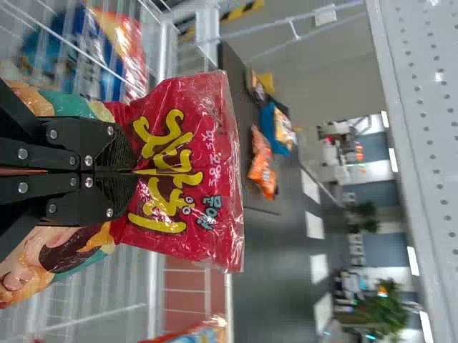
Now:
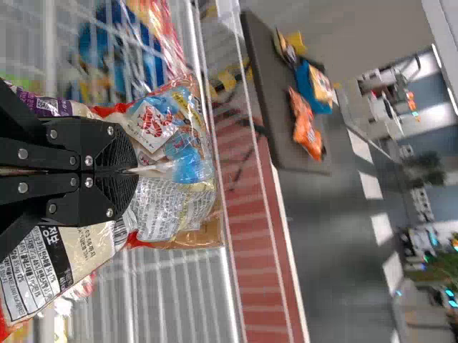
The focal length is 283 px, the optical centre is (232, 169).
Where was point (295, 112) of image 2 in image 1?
[255, 150]
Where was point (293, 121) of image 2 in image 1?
[251, 158]
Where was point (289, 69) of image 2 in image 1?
[256, 108]
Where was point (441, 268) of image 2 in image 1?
[366, 312]
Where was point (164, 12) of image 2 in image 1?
[136, 33]
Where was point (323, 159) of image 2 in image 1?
[274, 199]
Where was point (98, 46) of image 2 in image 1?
[47, 53]
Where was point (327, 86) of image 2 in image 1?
[288, 129]
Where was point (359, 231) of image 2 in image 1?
[297, 269]
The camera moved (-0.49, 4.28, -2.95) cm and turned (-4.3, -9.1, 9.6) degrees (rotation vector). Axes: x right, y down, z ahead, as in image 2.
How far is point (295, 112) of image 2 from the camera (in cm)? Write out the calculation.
In image 1: (255, 150)
Lens distortion: small
Corrected for the turn = (255, 150) rotated by (4.3, 9.1, -9.6) degrees = (296, 120)
Shift in y = 120 − 112 = 8 px, too small to triangulate
Estimated depth ≈ 133.6 cm
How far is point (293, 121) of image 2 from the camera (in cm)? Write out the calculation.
In image 1: (251, 158)
Lens distortion: small
Corrected for the turn = (251, 158) rotated by (4.3, 9.1, -9.6) degrees = (293, 129)
Shift in y = 129 − 121 = 8 px, too small to triangulate
Estimated depth ≈ 135.0 cm
